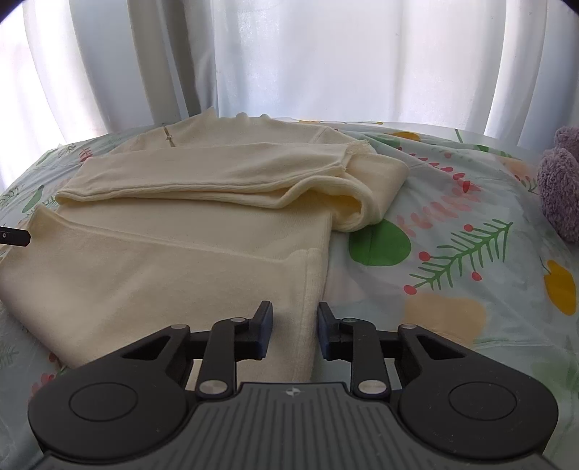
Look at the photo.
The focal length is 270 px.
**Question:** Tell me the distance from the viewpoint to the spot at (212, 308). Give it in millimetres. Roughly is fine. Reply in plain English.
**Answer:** Looks like 154 mm.

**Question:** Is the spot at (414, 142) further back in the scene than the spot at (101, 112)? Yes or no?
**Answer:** No

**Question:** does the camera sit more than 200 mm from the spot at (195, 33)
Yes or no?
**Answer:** Yes

